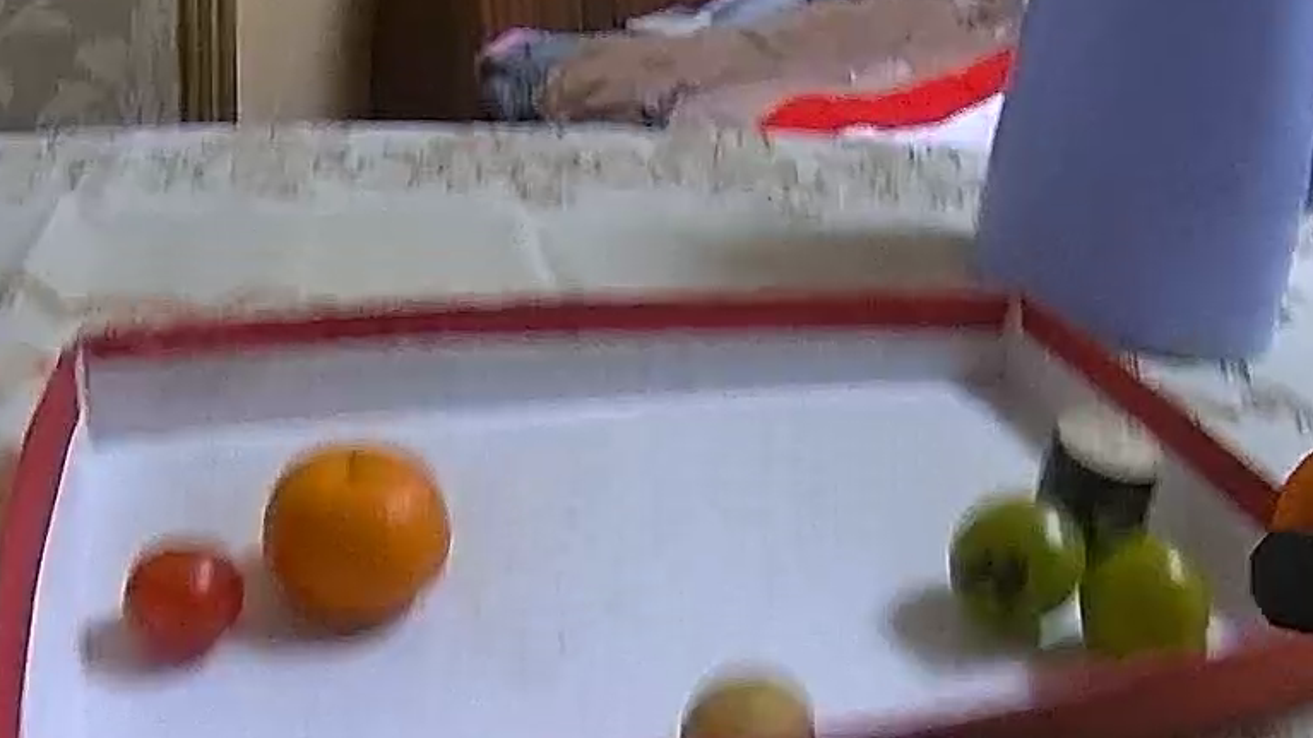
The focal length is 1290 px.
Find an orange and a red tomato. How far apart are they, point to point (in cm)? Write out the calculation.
Orange: at (351, 524), depth ≈ 28.1 cm
Red tomato: at (180, 601), depth ≈ 26.9 cm
Difference in the image plane ≈ 4.0 cm
Depth difference = 28.1 - 26.9 = 1.2 cm
Distance = √(difference in the image plane² + depth difference²) = √(4.0² + 1.2²) = 4.2 cm
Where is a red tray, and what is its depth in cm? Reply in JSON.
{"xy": [675, 487], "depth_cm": 35.9}
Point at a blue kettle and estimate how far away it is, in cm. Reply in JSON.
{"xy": [1159, 146], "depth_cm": 46.3}
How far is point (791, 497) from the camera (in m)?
0.36
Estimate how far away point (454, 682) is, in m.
0.28
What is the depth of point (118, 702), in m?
0.26
